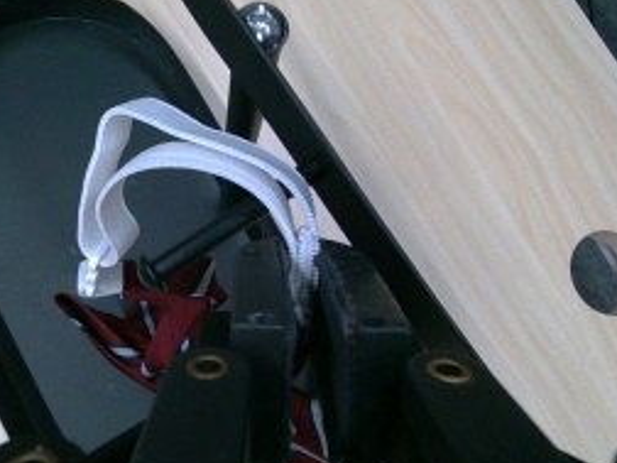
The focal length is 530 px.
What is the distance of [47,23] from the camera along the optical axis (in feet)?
0.935

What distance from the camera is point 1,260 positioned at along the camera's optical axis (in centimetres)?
26.1

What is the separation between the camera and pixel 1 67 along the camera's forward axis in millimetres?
278

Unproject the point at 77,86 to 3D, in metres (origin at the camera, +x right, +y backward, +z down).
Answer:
(-0.129, -0.284, -0.081)

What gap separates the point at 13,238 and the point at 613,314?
0.341 metres

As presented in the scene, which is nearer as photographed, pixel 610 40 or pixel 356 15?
pixel 356 15

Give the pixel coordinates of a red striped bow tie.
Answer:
[148, 317]

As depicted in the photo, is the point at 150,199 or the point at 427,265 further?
the point at 427,265

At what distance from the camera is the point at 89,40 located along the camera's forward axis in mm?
289

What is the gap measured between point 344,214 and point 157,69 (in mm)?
239

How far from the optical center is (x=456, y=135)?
33.0cm

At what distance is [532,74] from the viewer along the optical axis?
1.143 feet

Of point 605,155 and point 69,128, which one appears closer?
point 69,128

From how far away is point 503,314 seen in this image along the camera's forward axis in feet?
1.033

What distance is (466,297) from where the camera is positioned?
12.30 inches

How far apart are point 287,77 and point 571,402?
0.244 metres

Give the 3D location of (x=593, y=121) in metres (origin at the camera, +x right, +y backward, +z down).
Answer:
(0.174, -0.351, -0.068)

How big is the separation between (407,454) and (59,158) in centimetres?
26.2
